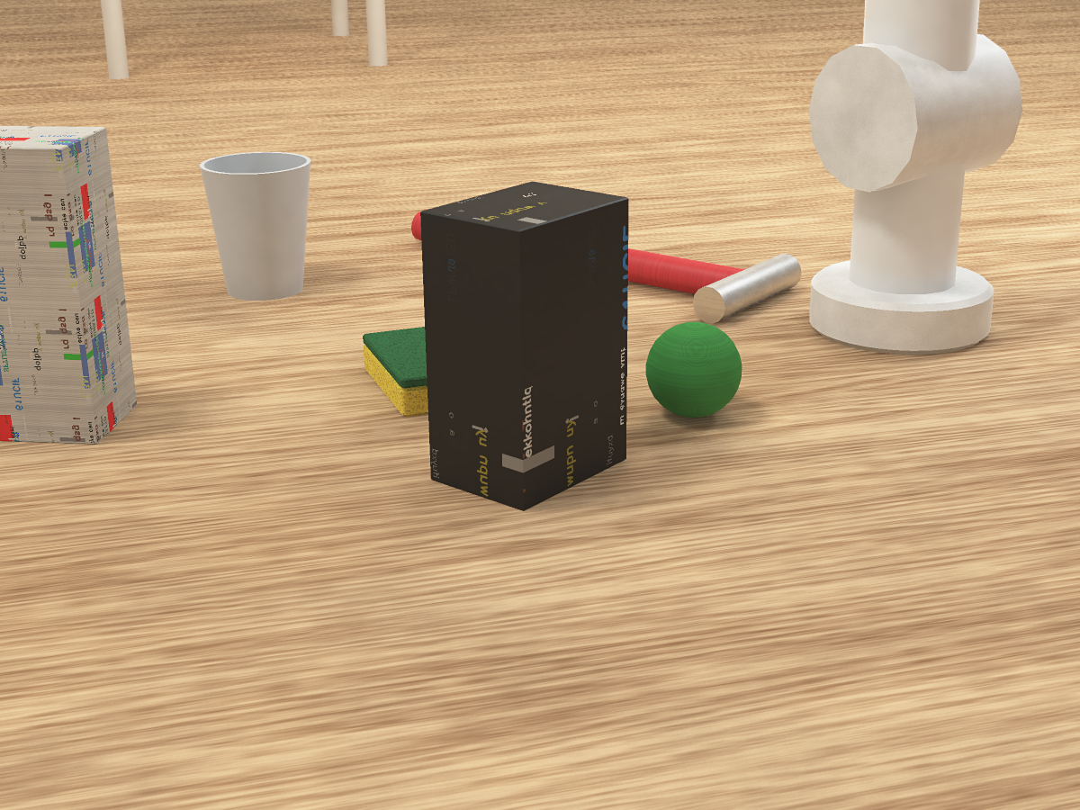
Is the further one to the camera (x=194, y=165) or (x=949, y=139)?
(x=194, y=165)

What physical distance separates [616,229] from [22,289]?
33.4 cm

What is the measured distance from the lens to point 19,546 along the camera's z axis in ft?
2.465

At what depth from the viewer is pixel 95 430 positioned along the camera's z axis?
87.2 centimetres

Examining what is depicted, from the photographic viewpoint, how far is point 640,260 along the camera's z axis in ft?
3.797

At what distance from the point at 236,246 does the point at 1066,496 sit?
622 mm

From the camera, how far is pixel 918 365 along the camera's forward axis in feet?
3.244

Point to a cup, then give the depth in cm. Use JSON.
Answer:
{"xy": [259, 220], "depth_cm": 111.4}

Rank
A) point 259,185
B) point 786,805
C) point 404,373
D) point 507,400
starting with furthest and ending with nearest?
point 259,185
point 404,373
point 507,400
point 786,805

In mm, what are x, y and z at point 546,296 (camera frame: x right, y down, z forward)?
(3, -54, 758)

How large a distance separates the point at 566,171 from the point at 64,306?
2.615 ft

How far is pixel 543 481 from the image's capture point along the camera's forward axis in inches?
31.10

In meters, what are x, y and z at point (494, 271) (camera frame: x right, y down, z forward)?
(-0.022, -0.066, 0.748)

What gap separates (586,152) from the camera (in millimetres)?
1656

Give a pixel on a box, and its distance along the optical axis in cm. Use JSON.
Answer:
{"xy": [526, 339], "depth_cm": 75.3}

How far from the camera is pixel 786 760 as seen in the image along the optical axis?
0.572m

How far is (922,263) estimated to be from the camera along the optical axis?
101.1 centimetres

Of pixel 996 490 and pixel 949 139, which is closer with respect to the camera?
pixel 996 490

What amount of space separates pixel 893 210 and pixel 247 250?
465 millimetres
